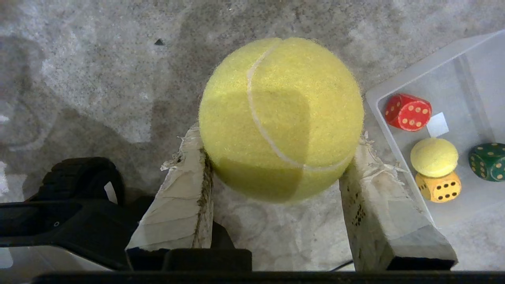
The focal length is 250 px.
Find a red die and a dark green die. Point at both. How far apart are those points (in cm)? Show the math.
Red die: pixel (408, 112), depth ≈ 38.0 cm
Dark green die: pixel (489, 161), depth ≈ 40.1 cm
Gap in the image plane ≈ 16.2 cm
Depth gap = 40.1 − 38.0 = 2.1 cm
Total distance = √(gap in the image plane² + depth gap²) = √(16.2² + 2.1²) = 16.3 cm
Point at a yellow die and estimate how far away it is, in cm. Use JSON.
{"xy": [439, 186], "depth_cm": 40.8}
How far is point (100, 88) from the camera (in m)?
0.434
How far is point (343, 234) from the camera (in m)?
0.518
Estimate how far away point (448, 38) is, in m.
0.383
